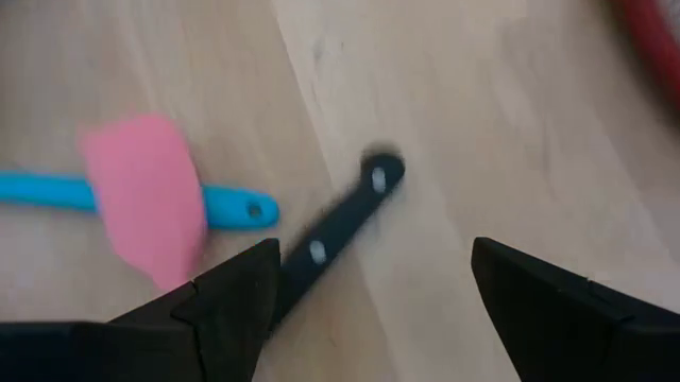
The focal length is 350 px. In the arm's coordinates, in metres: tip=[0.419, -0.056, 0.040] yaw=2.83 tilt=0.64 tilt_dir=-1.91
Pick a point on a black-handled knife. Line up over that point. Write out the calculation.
Black-handled knife: pixel (339, 236)
Where the gripper would land: (364, 262)
Offset right in the picture ~ -0.011 m
Offset up in the picture ~ 0.009 m
Picture right, in the arm's axes = (cos(yaw), sin(yaw)) = (cos(2.83), sin(2.83)) = (-0.952, 0.307)
Picture up, in the arm's axes = (-sin(yaw), cos(yaw)) = (-0.307, -0.952)
Move = offset right * picture right + offset up * picture up = -0.011 * (-0.952, 0.307) + 0.009 * (-0.307, -0.952) = (0.008, -0.012) m
New position = tip + move = (0.419, -0.056) + (0.008, -0.012) = (0.427, -0.068) m
Distance to move = sqrt(0.008**2 + (-0.012)**2) = 0.014 m
Lined up before moving (within 0.02 m)? 0.014 < 0.02, so yes
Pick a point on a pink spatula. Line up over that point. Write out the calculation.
Pink spatula: pixel (147, 191)
Where the gripper would land: (364, 262)
Offset right in the picture ~ -0.087 m
Offset up in the picture ~ 0.025 m
Picture right, in the arm's axes = (cos(yaw), sin(yaw)) = (cos(2.83), sin(2.83)) = (-0.952, 0.307)
Picture up, in the arm's axes = (-sin(yaw), cos(yaw)) = (-0.307, -0.952)
Move = offset right * picture right + offset up * picture up = -0.087 * (-0.952, 0.307) + 0.025 * (-0.307, -0.952) = (0.075, -0.051) m
New position = tip + move = (0.419, -0.056) + (0.075, -0.051) = (0.494, -0.107) m
Distance to move = sqrt(0.075**2 + (-0.051)**2) = 0.091 m
Lined up before moving (within 0.02 m)? 0.091 >= 0.02, so no
